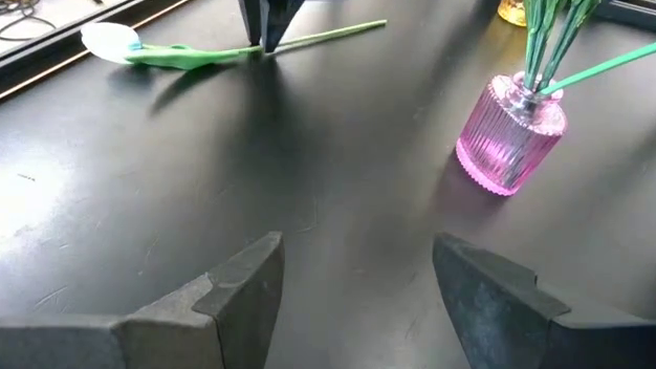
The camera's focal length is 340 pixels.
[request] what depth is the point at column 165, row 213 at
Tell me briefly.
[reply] Maybe 23.4cm.
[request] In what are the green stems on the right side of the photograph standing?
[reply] A pink glass vase
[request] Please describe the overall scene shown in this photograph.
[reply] A dark, lightly scratched tabletop holds a pink ribbed glass vase containing green stems, and part of an amber-coloured object is visible at the upper right. A pale flower with a green stem lies near the upper left, where a dark gripper-like tool reaches its stem. Two dark gripper jaws extend into view along the bottom edge.
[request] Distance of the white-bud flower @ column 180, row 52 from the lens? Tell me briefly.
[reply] 32.8cm.
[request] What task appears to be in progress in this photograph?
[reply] A robot appears to be picking up a flower by its stem, possibly to arrange it in a vase.
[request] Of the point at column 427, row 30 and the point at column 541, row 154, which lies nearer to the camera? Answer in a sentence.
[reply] That would be the point at column 541, row 154.
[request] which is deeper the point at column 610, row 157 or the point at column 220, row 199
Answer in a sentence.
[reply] The point at column 610, row 157 is farther.
